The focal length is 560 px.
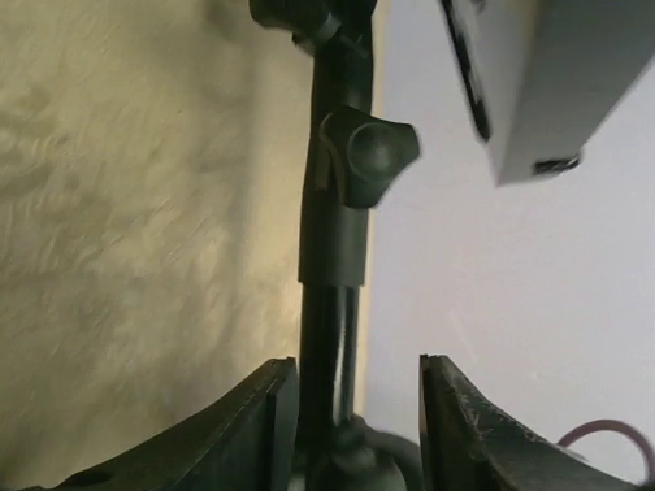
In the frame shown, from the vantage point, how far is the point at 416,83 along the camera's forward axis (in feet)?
1.691

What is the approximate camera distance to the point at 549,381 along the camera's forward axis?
0.526 metres

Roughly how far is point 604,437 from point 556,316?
134 mm

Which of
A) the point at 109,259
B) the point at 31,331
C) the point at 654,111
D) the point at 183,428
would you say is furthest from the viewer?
the point at 654,111

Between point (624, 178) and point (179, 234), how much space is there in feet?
1.441

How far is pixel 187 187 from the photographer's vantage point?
7.04 inches

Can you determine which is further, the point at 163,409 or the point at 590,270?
the point at 590,270

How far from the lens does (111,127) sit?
0.142 meters

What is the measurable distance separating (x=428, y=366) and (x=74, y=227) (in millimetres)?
86

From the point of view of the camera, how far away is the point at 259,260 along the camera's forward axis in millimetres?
242

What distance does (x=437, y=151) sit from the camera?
20.48 inches

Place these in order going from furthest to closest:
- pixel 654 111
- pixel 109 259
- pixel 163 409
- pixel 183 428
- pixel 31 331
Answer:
1. pixel 654 111
2. pixel 163 409
3. pixel 109 259
4. pixel 31 331
5. pixel 183 428

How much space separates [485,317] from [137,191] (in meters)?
0.438

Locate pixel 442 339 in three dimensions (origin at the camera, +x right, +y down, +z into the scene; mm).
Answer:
(115, 94, 546)

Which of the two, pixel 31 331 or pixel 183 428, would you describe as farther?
pixel 31 331

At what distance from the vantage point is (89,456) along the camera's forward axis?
0.142 meters

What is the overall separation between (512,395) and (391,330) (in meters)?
0.138

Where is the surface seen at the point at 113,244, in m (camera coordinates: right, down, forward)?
(-0.053, 0.000, 0.146)

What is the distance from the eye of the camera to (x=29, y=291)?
120 mm

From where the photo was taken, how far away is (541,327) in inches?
20.45

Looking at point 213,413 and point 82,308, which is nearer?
point 213,413

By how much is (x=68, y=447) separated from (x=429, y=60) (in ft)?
1.508

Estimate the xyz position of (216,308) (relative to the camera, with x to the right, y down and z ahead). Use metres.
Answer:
(-0.039, 0.023, 0.206)
